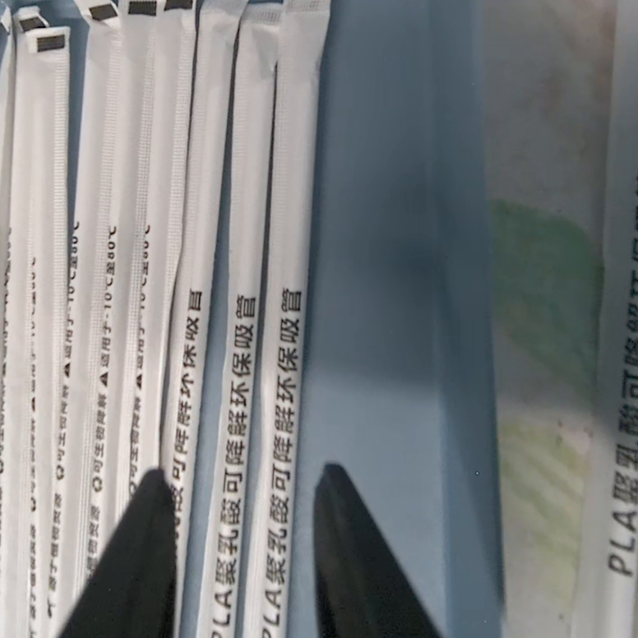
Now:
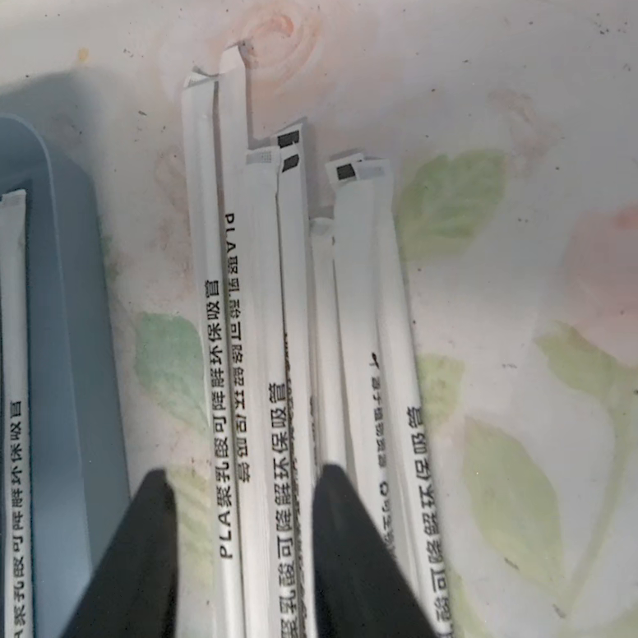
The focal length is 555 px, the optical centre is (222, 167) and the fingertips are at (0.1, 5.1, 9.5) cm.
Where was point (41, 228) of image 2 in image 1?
[352, 53]
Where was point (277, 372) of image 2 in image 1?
out of view
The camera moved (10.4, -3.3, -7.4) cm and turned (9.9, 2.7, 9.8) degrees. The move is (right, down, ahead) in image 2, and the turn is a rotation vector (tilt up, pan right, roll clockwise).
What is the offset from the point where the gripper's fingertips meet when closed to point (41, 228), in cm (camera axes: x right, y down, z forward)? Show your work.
Same point in image 1: (352, 53)
Lens distortion: small
Without the rotation = (352, 53) rotated by (-9.9, -2.7, -9.8) degrees = (310, 133)
Shift in x = 310 - 41 = 269 px
Pixels from centre = 310 - 222 = 88 px
Depth = (focal length * move right - pixels from centre * move ahead) / shift = (555 * 10.4 - 88 * (-7.4)) / 269 = (5772 - (-651.2)) / 269 = 6423.2 / 269 = 23.9 cm
Right of the camera = (x - centre x) * depth / focal length = (41 - 222) * 23.9 / 555 = -7.8 cm
Down from the camera = (y - centre y) * depth / focal length = (228 - 167) * 23.9 / 555 = 2.6 cm
From the fingertips = (right, down, depth) - fingertips = (-7.8, 2.6, 23.9) - (0.1, 5.1, 9.5) = (-7.9, -2.5, 14.4) cm
Between the fingers? no
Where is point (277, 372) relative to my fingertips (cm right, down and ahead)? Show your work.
Same point in image 1: out of view, so can't triangulate
Estimated depth: about 20.1 cm
Right of the camera: about 2.0 cm
Down from the camera: about 6.9 cm
From the fingertips = (right, down, depth) - fingertips = (2.0, 6.9, 20.1) - (0.1, 5.1, 9.5) = (1.9, 1.8, 10.6) cm
Between the fingers? no
